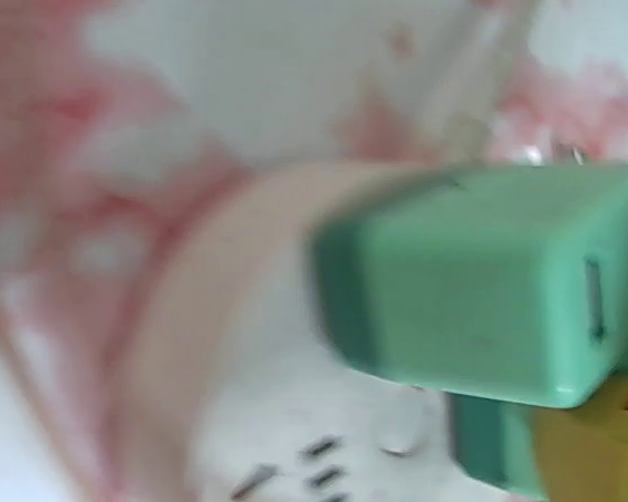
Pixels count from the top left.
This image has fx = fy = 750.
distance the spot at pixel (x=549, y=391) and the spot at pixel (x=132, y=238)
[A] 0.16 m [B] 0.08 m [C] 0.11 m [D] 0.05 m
[B]

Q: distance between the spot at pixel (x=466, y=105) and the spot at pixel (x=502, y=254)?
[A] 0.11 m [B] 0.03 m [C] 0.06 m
[A]

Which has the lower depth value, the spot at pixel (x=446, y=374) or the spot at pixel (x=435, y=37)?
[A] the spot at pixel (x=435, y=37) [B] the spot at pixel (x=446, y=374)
[B]

